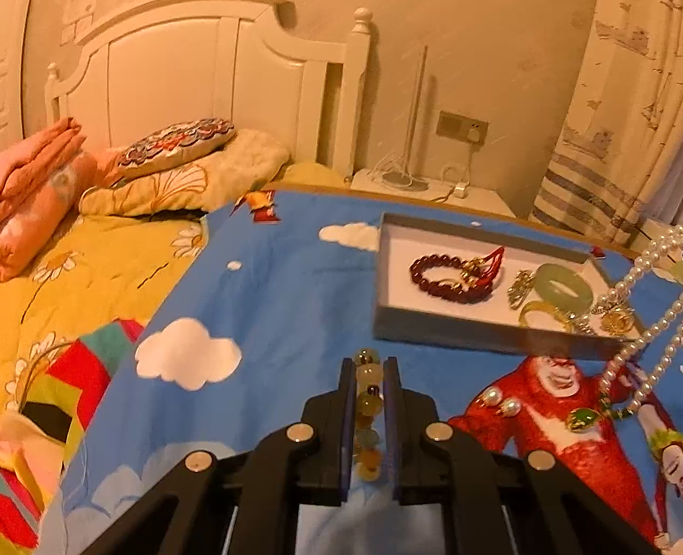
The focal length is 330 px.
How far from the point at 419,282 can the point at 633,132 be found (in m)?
0.83

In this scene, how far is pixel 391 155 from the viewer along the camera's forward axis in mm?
1084

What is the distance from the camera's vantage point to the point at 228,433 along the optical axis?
17.3 cm

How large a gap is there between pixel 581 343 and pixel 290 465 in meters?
0.27

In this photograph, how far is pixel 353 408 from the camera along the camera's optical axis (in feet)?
0.31

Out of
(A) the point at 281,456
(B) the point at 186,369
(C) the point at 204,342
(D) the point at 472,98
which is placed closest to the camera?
(A) the point at 281,456

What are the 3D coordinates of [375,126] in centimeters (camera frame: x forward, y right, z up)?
(103.8, 10.8, 51.2)

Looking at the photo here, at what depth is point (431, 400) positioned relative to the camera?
0.302ft

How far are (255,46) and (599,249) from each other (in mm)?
1110

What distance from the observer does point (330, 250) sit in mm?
346

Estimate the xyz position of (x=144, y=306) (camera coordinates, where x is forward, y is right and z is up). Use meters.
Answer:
(0.464, -0.319, -0.044)

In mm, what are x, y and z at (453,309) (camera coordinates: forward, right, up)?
(283, 99, -28)

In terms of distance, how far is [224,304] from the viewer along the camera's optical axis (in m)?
0.26

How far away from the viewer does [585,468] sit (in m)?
0.15

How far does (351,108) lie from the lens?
95.7cm

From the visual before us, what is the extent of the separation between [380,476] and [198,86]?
1.25 m

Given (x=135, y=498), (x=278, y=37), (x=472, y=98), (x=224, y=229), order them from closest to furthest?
(x=135, y=498) < (x=224, y=229) < (x=278, y=37) < (x=472, y=98)

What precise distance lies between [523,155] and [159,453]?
126.4 centimetres

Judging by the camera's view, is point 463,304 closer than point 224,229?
Yes

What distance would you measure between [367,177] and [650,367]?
0.95 metres

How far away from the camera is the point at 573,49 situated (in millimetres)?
728

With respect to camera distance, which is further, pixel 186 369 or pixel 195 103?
pixel 195 103

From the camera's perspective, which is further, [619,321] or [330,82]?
[330,82]
